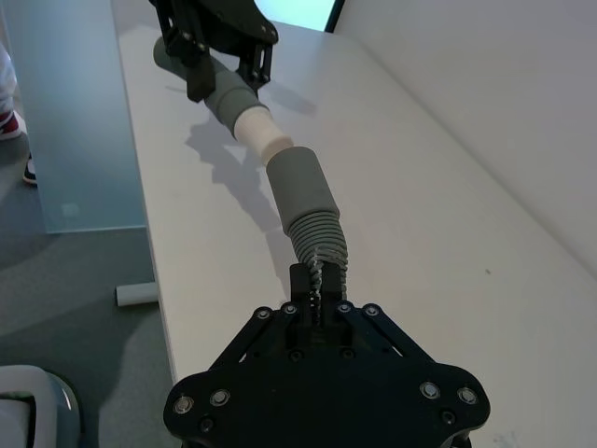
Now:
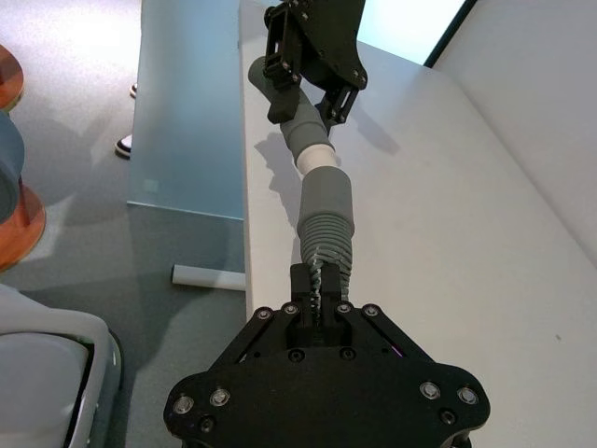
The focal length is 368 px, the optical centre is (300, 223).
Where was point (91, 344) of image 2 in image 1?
[31, 397]
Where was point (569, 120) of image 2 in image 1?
[465, 62]
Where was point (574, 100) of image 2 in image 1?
[465, 41]
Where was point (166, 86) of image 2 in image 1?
[57, 98]
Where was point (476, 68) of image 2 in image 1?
[373, 26]
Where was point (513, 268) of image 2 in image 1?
[439, 214]
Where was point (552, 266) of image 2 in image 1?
[475, 204]
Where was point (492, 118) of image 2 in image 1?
[398, 72]
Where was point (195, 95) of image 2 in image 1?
[94, 103]
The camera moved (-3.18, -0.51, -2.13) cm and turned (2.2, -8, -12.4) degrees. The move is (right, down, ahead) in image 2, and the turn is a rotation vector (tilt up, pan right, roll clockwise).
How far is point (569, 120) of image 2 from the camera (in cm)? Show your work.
In image 1: (465, 62)
Lens distortion: small
With the camera's turn undone = (465, 62) rotated by (-2.2, 8, 12.4) degrees = (560, 113)
Disparity in x = 560 - 569 = -9 px, too small to triangulate
Estimated depth: about 61.6 cm
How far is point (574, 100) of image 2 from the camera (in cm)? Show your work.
In image 1: (465, 41)
Lens distortion: small
With the camera's turn undone = (465, 41) rotated by (-2.2, 8, 12.4) degrees = (565, 91)
Disparity in x = 565 - 574 = -9 px, too small to triangulate
Estimated depth: about 61.2 cm
